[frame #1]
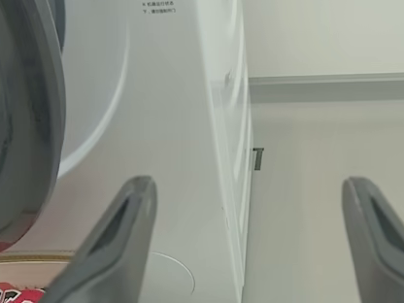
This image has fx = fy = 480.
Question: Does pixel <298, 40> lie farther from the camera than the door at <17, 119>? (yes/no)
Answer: yes

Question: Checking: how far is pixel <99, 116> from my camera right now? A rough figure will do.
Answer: 0.47 metres

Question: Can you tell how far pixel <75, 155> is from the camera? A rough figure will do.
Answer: 0.49 metres

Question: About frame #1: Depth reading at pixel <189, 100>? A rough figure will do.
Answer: 0.44 metres

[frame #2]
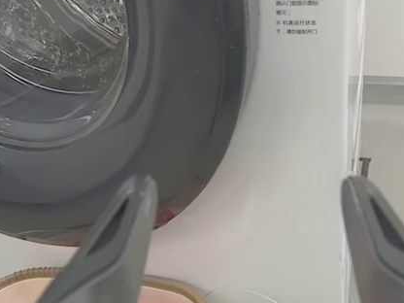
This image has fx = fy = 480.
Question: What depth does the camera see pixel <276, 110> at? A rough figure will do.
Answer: 0.35 metres

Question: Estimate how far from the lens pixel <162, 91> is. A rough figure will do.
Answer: 0.33 metres

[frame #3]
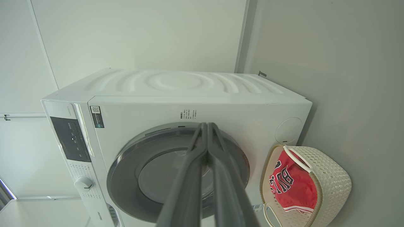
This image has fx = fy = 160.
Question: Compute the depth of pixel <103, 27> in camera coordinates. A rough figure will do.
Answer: 0.70 metres

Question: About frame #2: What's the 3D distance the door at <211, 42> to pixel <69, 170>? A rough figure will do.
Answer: 0.19 metres

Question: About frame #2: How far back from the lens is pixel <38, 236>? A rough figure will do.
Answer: 0.46 metres

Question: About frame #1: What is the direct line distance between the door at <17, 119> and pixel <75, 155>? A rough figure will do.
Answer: 0.17 metres

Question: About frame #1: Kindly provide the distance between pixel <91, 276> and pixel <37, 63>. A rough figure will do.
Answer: 0.24 metres

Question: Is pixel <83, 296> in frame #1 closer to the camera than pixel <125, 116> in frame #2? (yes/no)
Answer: yes

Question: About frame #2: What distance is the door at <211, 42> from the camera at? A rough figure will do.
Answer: 0.29 metres

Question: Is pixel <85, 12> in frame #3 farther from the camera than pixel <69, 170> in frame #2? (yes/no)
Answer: yes

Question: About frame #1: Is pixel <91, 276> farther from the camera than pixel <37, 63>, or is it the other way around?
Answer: pixel <37, 63>

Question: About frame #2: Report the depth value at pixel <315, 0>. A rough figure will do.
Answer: 0.29 metres

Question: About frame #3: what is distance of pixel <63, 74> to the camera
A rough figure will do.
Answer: 0.77 metres

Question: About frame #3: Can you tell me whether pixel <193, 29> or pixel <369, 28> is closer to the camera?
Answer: pixel <369, 28>

